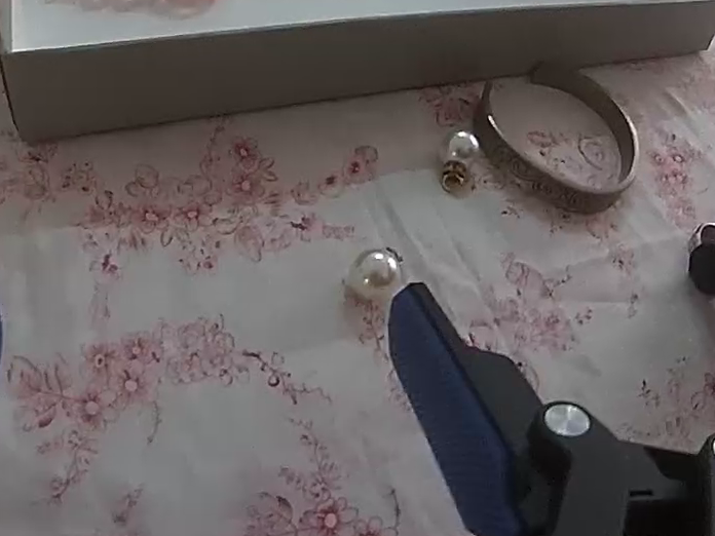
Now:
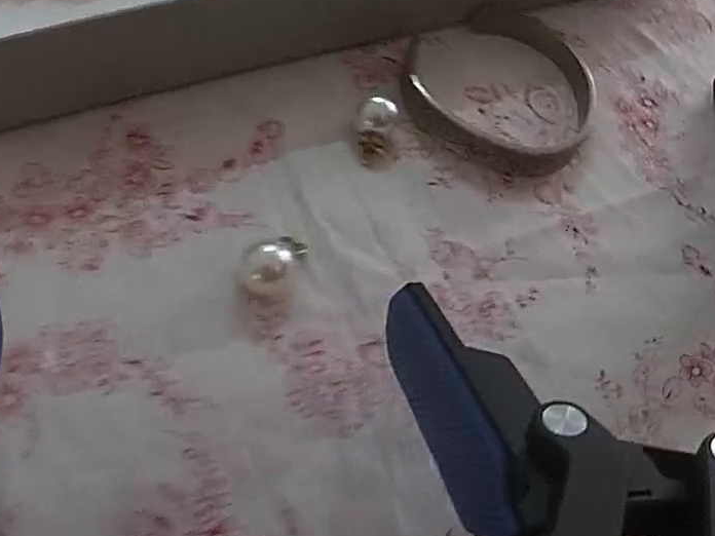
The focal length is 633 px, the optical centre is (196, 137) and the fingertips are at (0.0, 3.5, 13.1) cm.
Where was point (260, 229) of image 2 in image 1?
[362, 241]
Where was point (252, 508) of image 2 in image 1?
[361, 491]
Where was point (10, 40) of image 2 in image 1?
[124, 45]
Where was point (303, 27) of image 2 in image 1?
[387, 64]
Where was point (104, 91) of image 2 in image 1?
[207, 104]
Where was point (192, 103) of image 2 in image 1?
[290, 123]
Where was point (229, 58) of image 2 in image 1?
[330, 85]
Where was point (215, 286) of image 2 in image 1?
[323, 290]
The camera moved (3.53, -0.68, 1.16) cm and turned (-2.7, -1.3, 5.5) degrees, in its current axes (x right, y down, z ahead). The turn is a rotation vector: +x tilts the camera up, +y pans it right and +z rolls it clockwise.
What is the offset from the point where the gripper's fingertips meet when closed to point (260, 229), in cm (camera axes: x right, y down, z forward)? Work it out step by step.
Same point in image 1: (362, 241)
Lens distortion: small
Without the rotation = (362, 241) rotated by (2.7, 1.3, -5.5) degrees = (384, 194)
Disparity in x = 384 - 260 = 124 px
Pixels from centre = 384 - 196 = 188 px
Depth = (focal length * move right - pixels from centre * move ahead) / disparity = (633 * 3.53 - 188 * 1.16) / 124 = (2234.49 - 218.08) / 124 = 2016.41 / 124 = 16.3 cm
Right of the camera = (x - centre x) * depth / focal length = (260 - 196) * 16.3 / 633 = 1.6 cm
Down from the camera = (y - centre y) * depth / focal length = (229 - 137) * 16.3 / 633 = 2.4 cm
From the fingertips = (right, down, depth) - fingertips = (1.6, 2.4, 16.3) - (0.0, 3.5, 13.1) = (1.6, -1.1, 3.2) cm
Between the fingers? no
